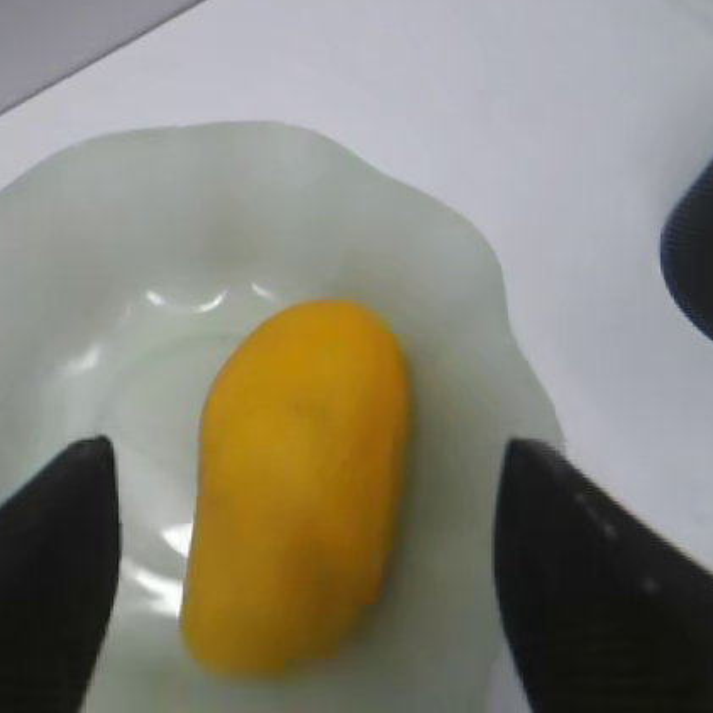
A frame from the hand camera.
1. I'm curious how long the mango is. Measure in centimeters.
roughly 10.8 cm
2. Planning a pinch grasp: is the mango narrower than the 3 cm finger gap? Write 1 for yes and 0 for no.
0
